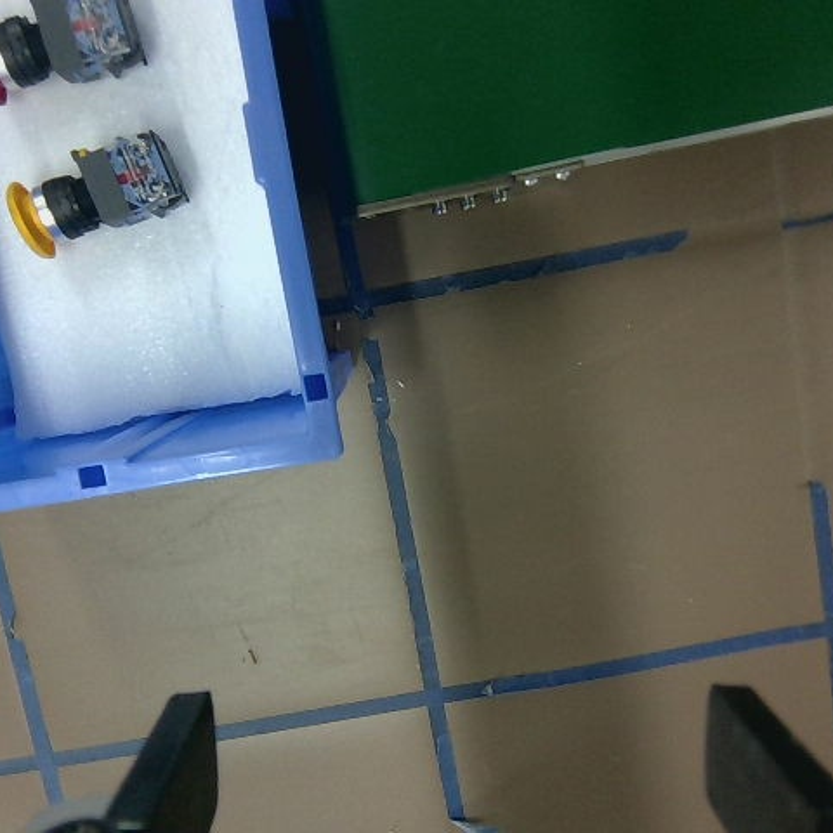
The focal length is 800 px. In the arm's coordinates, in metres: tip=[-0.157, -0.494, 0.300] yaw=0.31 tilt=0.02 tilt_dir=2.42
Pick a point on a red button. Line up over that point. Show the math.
Red button: at (49, 45)
Going straight down, the gripper lands at: (423, 468)
Error right in the picture ≈ -0.174 m
Error up in the picture ≈ 0.216 m
Picture right, in the arm's axes = (cos(yaw), sin(yaw)) = (cos(0.31), sin(0.31)) = (0.952, 0.305)
Picture up, in the arm's axes = (-sin(yaw), cos(yaw)) = (-0.305, 0.952)
Move = error right × picture right + error up × picture up = -0.174 × (0.952, 0.305) + 0.216 × (-0.305, 0.952) = (-0.232, 0.153) m
New position = tip + move = (-0.157, -0.494) + (-0.232, 0.153) = (-0.389, -0.341) m
Length of the move = √((-0.232)² + 0.153²) = 0.278 m
Already lined up (within 0.02 m)? 0.278 ≥ 0.02, so no
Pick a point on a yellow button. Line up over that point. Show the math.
Yellow button: at (103, 186)
Going straight down, the gripper lands at: (423, 468)
Error right in the picture ≈ -0.153 m
Error up in the picture ≈ 0.152 m
Picture right, in the arm's axes = (cos(yaw), sin(yaw)) = (cos(0.31), sin(0.31)) = (0.952, 0.305)
Picture up, in the arm's axes = (-sin(yaw), cos(yaw)) = (-0.305, 0.952)
Move = error right × picture right + error up × picture up = -0.153 × (0.952, 0.305) + 0.152 × (-0.305, 0.952) = (-0.192, 0.098) m
New position = tip + move = (-0.157, -0.494) + (-0.192, 0.098) = (-0.349, -0.396) m
Length of the move = √((-0.192)² + 0.098²) = 0.216 m
Already lined up (within 0.02 m)? 0.216 ≥ 0.02, so no
